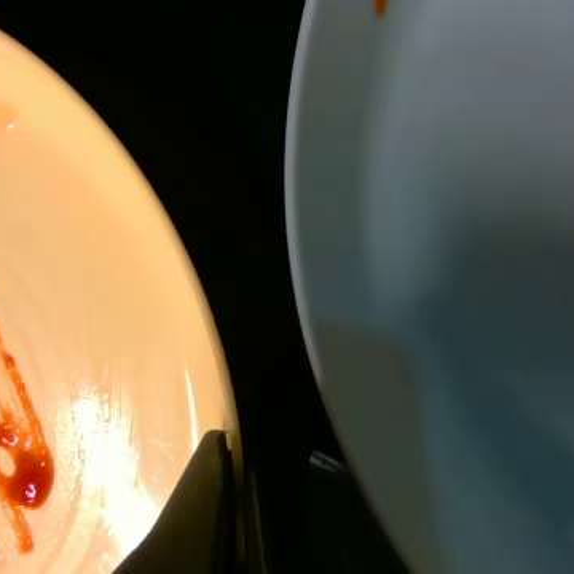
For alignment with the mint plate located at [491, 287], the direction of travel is right.
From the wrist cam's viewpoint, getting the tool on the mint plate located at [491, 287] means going up.
